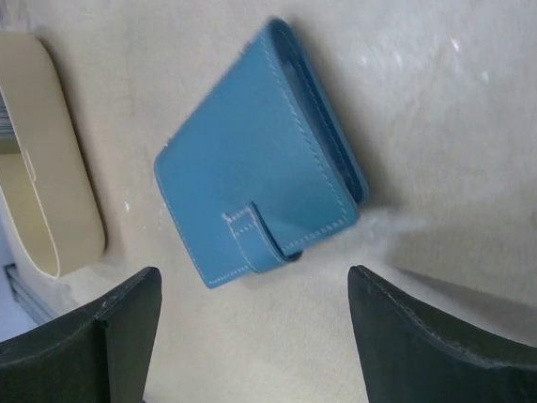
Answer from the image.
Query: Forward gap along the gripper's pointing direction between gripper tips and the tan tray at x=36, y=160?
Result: approx. 13.4 cm
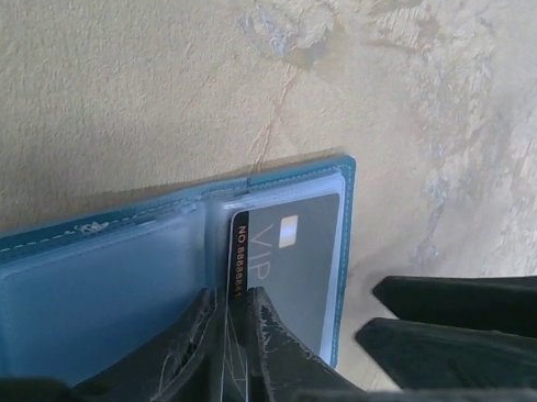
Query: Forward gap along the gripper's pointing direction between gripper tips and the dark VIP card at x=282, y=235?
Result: approx. 2.8 cm
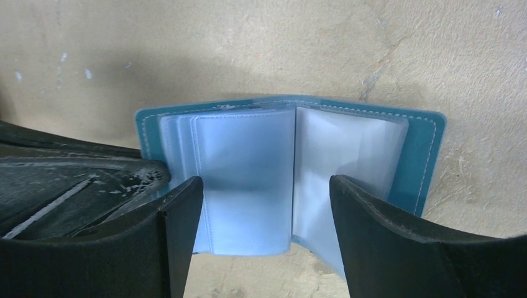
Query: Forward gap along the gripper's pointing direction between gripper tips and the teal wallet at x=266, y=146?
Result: approx. 1.1 cm
